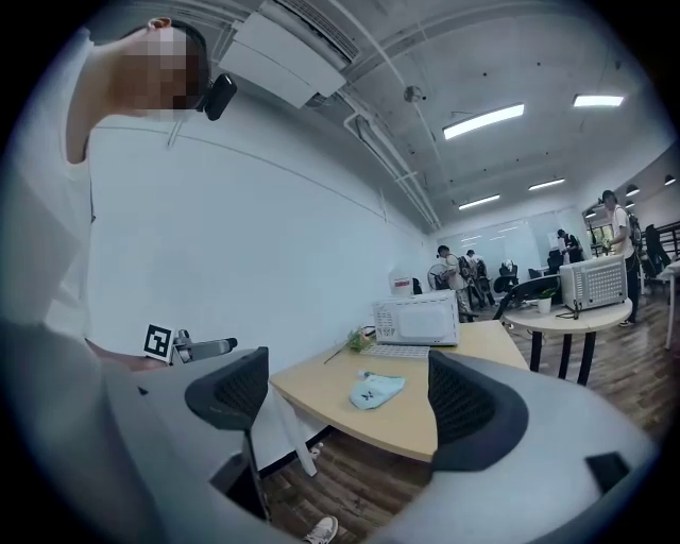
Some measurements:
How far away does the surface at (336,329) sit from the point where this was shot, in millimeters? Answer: 1277
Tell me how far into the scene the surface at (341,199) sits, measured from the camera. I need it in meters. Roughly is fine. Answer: 1.69
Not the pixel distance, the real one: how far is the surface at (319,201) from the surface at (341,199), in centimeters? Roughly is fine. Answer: 39
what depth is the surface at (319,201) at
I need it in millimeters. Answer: 1404
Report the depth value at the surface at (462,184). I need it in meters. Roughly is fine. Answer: 3.74
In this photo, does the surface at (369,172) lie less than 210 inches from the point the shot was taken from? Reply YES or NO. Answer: YES
